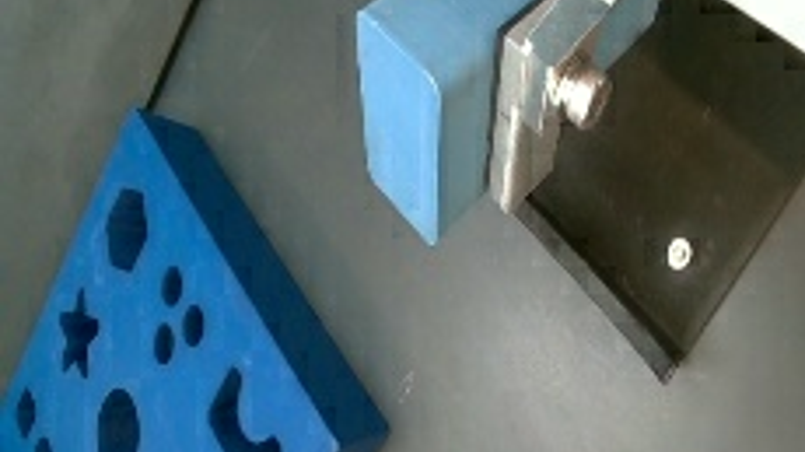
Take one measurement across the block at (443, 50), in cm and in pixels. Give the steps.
True size ≈ 3.1 cm
Edges: (357, 18), (495, 70)
Size in the image = √((495 − 357)² + (70 − 18)²) = 147 px
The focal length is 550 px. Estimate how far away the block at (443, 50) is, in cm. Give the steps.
Depth = focal length × true size / size in the image = 550 × 3.1 / 147 = 11.6 cm
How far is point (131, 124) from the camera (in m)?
0.36
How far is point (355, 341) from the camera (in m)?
0.33
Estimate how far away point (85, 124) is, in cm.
41.4
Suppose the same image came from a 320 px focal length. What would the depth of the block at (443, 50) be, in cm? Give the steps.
Depth = focal length × true size / size in the image = 320 × 3.1 / 147 = 6.7 cm
